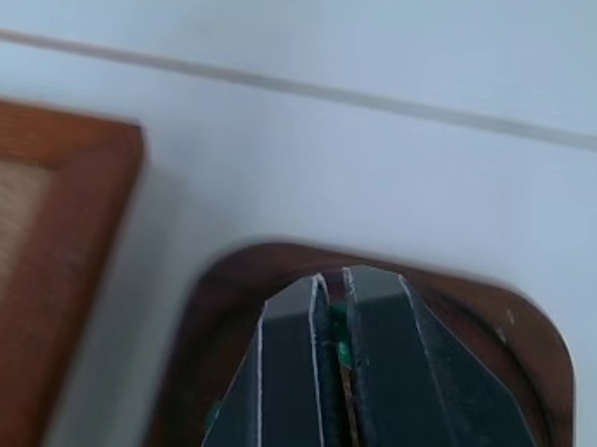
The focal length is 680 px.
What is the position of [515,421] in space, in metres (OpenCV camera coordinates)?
(0.021, 0.019, 0.066)

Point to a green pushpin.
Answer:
(342, 335)

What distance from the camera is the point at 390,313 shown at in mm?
78

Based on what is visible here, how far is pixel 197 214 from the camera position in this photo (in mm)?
181

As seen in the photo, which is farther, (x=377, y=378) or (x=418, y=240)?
(x=418, y=240)

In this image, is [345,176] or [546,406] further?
[345,176]

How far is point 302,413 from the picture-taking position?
6.8 cm

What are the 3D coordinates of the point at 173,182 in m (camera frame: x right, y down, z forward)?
(-0.034, -0.011, 0.186)

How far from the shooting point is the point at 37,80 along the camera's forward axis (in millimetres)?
198

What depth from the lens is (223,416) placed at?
0.071 m

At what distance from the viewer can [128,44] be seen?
0.211 metres

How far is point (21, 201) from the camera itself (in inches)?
6.23

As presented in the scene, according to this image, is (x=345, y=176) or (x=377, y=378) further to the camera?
(x=345, y=176)

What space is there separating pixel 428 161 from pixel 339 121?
2.9 centimetres

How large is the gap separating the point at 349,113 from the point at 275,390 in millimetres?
148

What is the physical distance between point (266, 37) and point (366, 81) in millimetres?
35

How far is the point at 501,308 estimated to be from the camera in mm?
171

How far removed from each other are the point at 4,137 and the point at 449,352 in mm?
134
